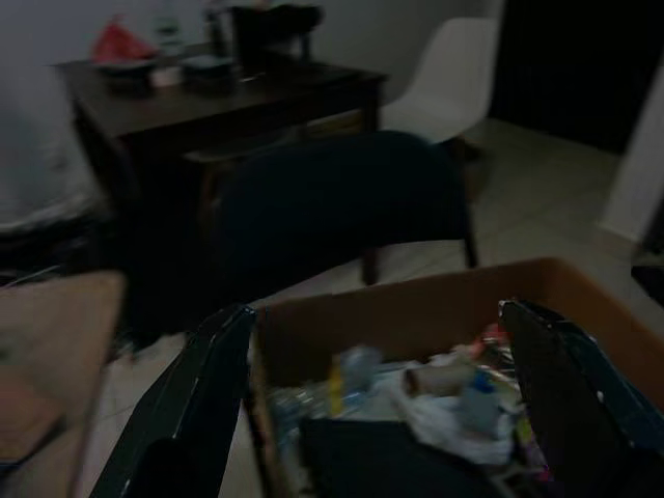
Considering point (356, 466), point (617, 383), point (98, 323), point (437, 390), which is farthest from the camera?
point (437, 390)

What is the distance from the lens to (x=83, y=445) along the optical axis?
0.852 feet

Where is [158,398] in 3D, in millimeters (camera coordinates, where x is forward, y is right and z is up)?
(71, -30, -26)

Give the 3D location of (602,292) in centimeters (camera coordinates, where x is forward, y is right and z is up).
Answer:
(55.3, 35.2, -5.7)

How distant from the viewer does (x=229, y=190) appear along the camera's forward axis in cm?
59.1

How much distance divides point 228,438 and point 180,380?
2.0 cm

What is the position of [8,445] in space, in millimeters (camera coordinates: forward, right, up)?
(248, -194, -116)

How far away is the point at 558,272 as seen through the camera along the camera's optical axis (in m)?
0.616

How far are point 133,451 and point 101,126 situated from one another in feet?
3.135

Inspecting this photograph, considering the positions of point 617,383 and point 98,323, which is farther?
point 98,323

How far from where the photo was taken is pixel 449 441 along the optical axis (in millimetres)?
486

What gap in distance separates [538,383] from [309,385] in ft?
1.788

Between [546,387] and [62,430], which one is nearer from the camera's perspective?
[546,387]

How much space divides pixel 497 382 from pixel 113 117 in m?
0.892

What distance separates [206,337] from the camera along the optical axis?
0.277 feet

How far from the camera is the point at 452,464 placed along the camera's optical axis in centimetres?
48.4

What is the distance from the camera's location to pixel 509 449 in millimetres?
492

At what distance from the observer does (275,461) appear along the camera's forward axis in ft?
1.328

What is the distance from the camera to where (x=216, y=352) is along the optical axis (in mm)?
82

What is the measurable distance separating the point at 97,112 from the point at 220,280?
0.597 m

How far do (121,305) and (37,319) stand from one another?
62 mm

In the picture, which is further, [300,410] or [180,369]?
[300,410]

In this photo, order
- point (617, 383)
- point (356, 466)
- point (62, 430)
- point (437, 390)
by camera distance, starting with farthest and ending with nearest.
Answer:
point (437, 390) > point (356, 466) > point (62, 430) > point (617, 383)
